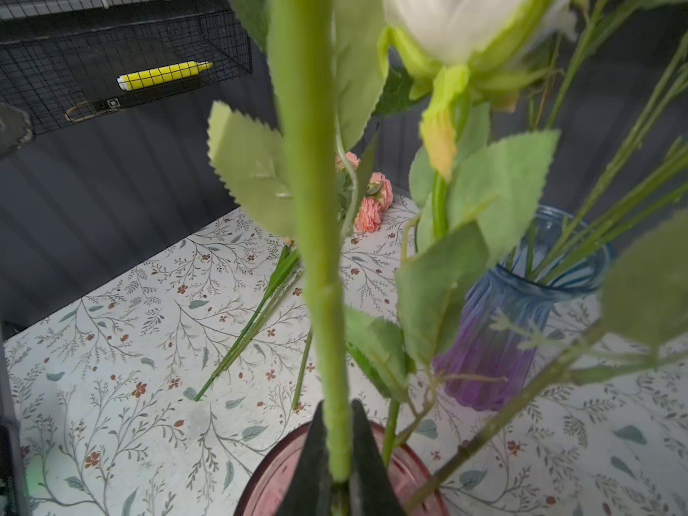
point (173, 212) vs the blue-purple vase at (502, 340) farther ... point (173, 212)
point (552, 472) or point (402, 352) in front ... point (402, 352)
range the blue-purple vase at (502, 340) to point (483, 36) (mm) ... 259
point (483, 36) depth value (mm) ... 79
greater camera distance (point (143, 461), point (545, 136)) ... point (143, 461)
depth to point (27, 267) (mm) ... 488
